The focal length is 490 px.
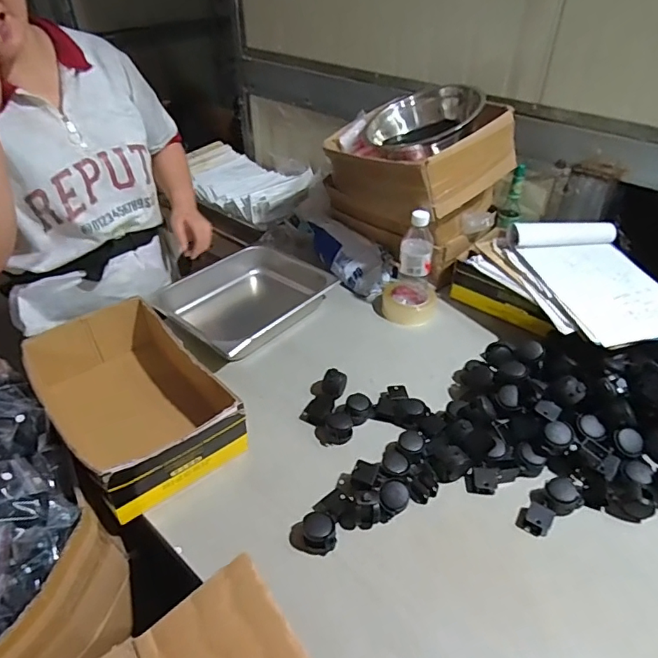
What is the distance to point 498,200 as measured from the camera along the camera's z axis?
118.8 cm

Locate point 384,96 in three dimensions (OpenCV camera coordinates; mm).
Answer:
(143, -606, 1284)

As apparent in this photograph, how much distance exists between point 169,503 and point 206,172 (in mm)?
1183

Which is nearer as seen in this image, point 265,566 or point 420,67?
point 265,566

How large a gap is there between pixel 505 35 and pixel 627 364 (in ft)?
2.328

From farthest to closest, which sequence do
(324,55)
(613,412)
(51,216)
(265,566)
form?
1. (324,55)
2. (51,216)
3. (613,412)
4. (265,566)

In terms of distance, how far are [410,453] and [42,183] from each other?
2.429 ft

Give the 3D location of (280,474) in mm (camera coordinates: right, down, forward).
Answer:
(-73, 217, 737)

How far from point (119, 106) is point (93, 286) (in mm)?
341

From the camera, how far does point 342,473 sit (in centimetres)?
73.8

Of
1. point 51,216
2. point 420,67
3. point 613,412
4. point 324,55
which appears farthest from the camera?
point 324,55

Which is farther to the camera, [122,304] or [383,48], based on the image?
[383,48]

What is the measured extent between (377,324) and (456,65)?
0.619 meters

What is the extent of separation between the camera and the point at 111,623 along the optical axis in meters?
0.711

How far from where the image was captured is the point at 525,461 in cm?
73.6

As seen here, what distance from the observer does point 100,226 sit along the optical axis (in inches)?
35.53

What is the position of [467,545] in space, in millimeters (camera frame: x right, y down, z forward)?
(186, 290, 661)

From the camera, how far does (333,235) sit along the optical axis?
45.22 inches

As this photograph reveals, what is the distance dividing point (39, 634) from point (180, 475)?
22.9 cm

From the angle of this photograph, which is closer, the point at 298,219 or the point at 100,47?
the point at 100,47

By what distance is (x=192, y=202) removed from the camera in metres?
1.053

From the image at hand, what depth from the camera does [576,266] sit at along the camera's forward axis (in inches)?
37.25

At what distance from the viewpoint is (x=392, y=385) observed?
858mm
